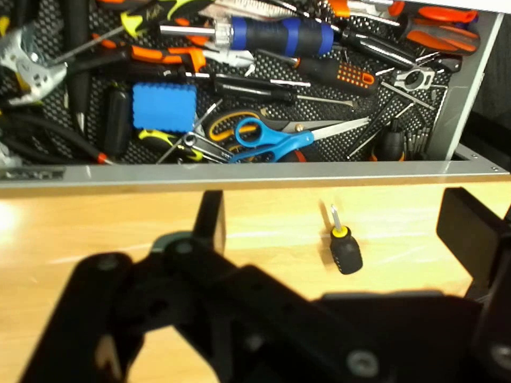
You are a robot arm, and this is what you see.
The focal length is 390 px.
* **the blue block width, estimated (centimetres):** 7.0
